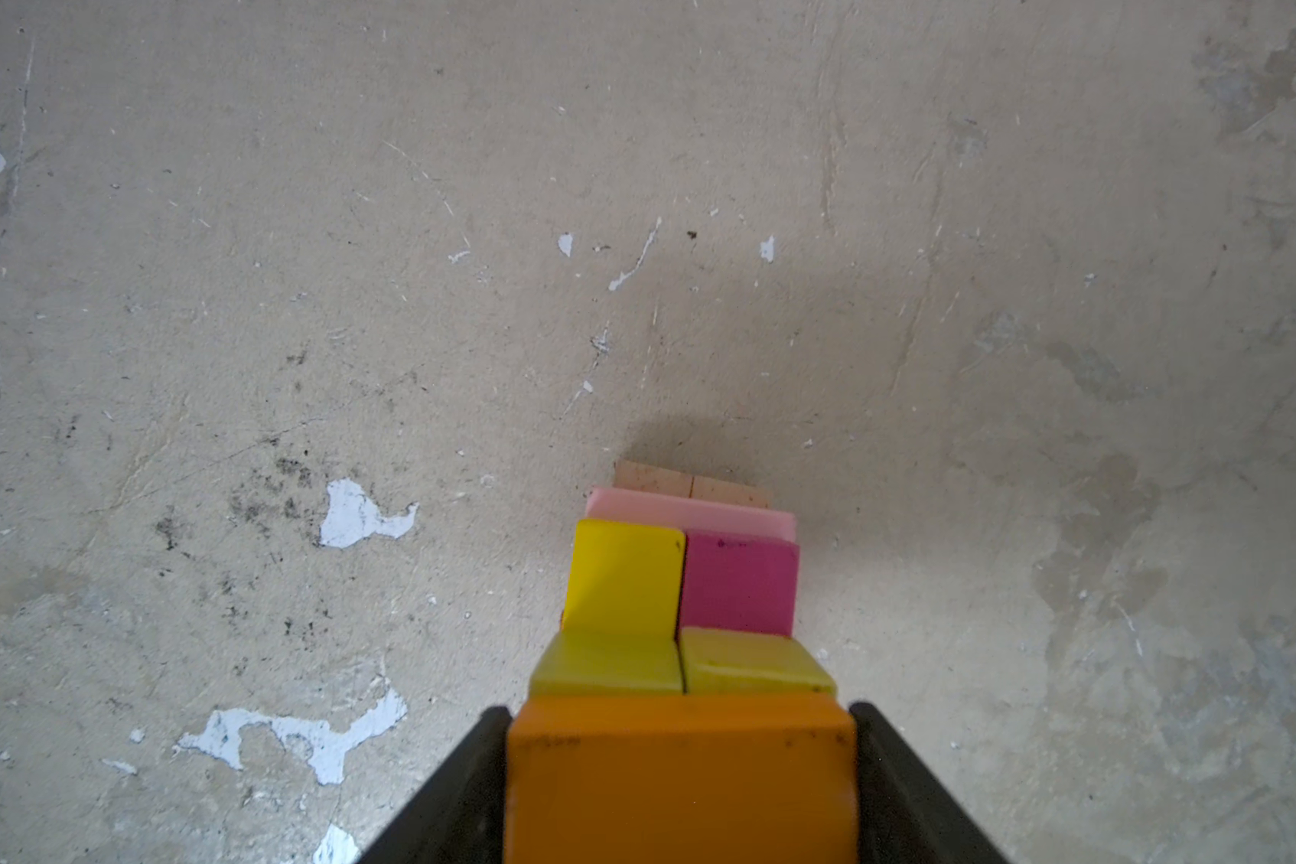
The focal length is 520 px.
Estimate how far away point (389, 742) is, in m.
0.165
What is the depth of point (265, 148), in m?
0.179
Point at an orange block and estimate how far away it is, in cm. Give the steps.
Pixel: (691, 797)
Edge pixels: (506, 798), (857, 798)
Size in pixels = 857 - 506 = 351 px
Actual size ≈ 5.6 cm
Depth = focal length * actual size / size in pixels = 520 * 5.6 / 351 = 8.3 cm
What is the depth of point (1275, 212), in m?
0.197
